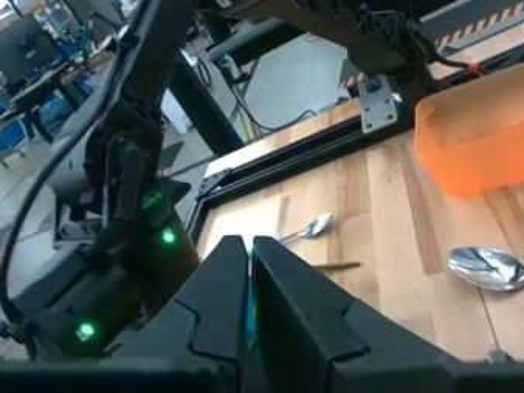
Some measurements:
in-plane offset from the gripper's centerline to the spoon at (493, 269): Right: 23cm, down: 17cm
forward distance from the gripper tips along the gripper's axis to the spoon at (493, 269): 27cm
